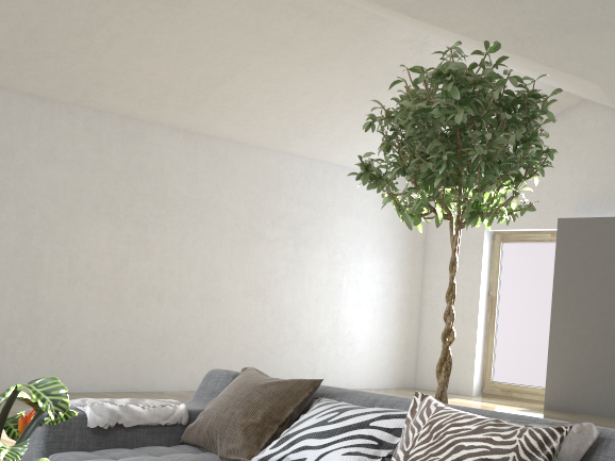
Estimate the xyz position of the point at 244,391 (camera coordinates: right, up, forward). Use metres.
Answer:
(-0.24, -0.60, 3.48)

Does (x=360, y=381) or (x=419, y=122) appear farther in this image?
(x=360, y=381)

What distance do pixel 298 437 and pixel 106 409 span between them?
2.57 ft

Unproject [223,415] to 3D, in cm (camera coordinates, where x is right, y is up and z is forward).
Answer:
(-31, -68, 344)

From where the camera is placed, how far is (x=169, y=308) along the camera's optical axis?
32.9 ft

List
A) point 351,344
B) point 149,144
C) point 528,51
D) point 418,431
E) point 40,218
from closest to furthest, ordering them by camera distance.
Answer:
1. point 418,431
2. point 528,51
3. point 40,218
4. point 149,144
5. point 351,344

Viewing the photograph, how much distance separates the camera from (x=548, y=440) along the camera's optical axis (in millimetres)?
2432

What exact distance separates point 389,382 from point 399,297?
44.9 inches

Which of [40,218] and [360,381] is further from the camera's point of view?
[360,381]

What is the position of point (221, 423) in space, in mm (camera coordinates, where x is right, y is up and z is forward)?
(-314, -704, 3424)

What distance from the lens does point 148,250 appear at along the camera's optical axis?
389 inches

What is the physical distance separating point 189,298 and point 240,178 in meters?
1.50

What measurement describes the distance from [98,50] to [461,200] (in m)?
5.75

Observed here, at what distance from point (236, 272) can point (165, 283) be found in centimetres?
95

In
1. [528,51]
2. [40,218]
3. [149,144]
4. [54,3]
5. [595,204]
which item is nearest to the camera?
[528,51]

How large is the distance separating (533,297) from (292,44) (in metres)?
4.76

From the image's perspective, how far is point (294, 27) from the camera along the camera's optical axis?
8.78 meters

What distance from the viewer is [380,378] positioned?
12.2m

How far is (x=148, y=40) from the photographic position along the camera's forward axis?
8587mm

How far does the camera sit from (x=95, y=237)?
31.1ft

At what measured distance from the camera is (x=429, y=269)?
503 inches

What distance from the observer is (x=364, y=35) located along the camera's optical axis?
912 cm

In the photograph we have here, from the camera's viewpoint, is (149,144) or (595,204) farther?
(595,204)
